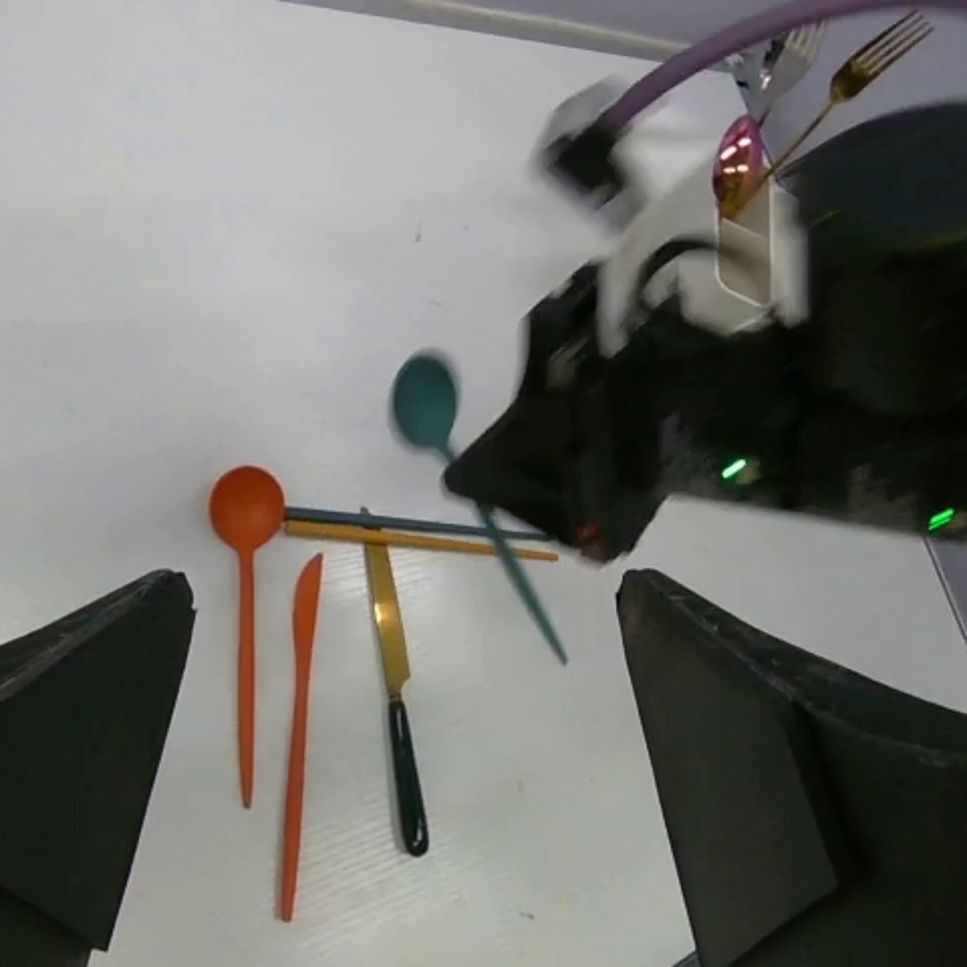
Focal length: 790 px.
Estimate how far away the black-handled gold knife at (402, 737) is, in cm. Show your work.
Physical size ≈ 17.2 cm
Edges: (378, 547), (418, 855)
Size in the image = sqrt((418 - 378)^2 + (855 - 547)^2) = 311 px
Distance from the camera = focal length * physical size / size in the image = 790 * 17.2 / 311 = 43.7 cm
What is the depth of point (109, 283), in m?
0.44
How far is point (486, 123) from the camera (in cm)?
62.6
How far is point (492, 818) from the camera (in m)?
0.46
